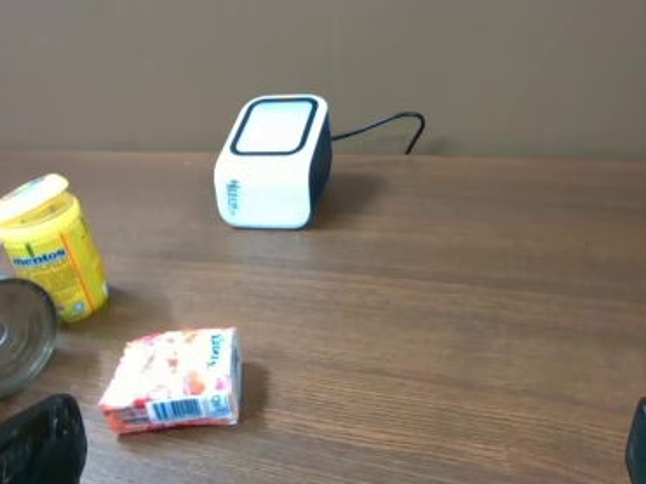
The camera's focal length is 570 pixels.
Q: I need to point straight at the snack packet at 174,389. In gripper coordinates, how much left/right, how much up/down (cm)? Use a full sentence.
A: To line the gripper up with the snack packet at 174,389 in its own frame, it should move 10.1 cm left and 14.4 cm down.
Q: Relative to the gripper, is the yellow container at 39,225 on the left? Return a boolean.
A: true
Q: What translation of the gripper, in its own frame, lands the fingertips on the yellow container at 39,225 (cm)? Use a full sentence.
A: The fingertips will meet the yellow container at 39,225 after a gripper-frame move of 21.7 cm left, 9.3 cm down and 27.1 cm forward.
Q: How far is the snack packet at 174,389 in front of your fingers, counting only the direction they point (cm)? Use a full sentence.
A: The approach-axis offset between the TCP and the snack packet at 174,389 is 16.9 cm.
